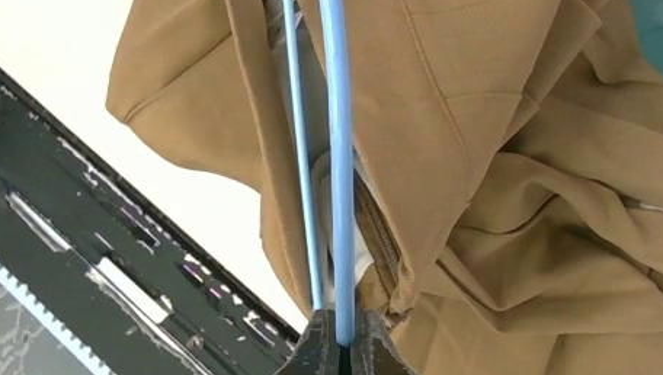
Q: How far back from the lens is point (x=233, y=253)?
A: 46.8 cm
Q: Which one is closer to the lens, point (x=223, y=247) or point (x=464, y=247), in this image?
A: point (x=464, y=247)
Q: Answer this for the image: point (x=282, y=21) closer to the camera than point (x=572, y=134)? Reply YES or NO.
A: YES
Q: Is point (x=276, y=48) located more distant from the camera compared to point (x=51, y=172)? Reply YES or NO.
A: NO
